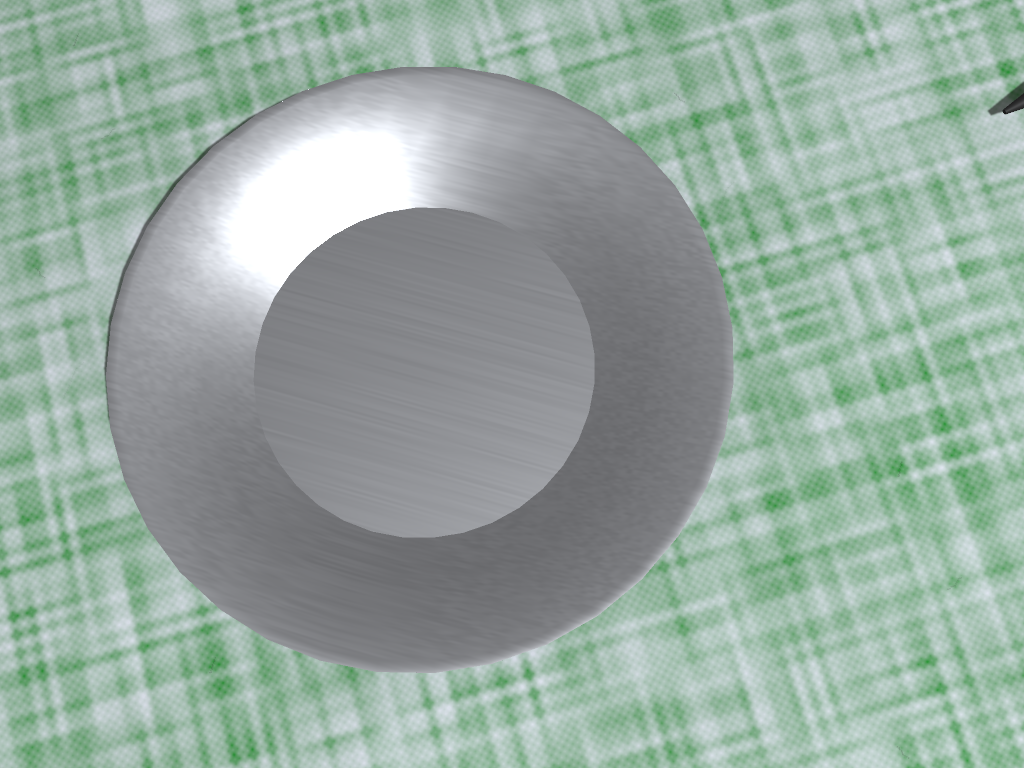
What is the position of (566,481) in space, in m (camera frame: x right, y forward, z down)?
(0.016, 0.392, 0.028)

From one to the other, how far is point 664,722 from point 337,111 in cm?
20.3

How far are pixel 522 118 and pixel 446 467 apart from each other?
0.107 m

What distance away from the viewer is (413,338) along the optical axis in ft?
1.333

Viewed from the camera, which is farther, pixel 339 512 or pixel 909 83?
pixel 909 83

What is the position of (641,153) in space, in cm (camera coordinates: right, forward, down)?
(3.8, 40.1, -6.8)

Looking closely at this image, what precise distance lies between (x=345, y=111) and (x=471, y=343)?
8.0cm

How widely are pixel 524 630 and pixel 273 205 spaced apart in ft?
0.486

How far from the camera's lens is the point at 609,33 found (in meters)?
0.433

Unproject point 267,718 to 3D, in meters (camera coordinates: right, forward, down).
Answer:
(-0.069, 0.384, 0.094)

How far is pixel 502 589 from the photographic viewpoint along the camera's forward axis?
0.378m

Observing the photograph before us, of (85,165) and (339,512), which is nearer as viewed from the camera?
(339,512)

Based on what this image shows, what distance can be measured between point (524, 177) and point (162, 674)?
7.06 inches

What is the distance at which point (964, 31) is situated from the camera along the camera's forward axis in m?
0.429

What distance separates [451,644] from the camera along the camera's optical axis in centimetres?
36.9

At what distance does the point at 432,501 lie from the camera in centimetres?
39.4

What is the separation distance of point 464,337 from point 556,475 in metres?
0.050

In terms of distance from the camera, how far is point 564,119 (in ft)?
1.331

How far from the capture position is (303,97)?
409 mm

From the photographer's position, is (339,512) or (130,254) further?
(130,254)

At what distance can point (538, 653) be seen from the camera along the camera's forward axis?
1.266 feet
